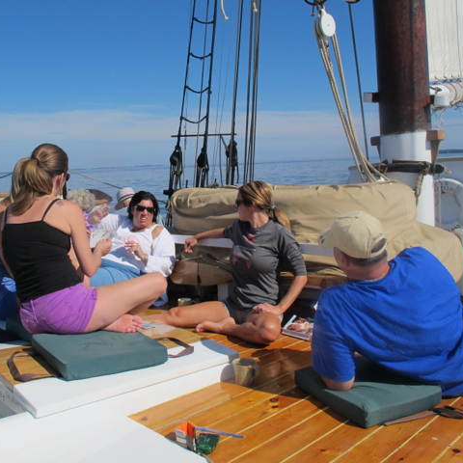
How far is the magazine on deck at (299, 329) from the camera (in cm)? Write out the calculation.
Opposite edges: (283, 326), (311, 334)
Real span ~ 20.3 cm
Span in the image = sqrt((311 - 283)**2 + (334 - 326)**2) = 29 px
Focal length ~ 470 px
Distance from the camera = focal length * real span / span in the image = 470 * 20.3 / 29 = 329.0 cm
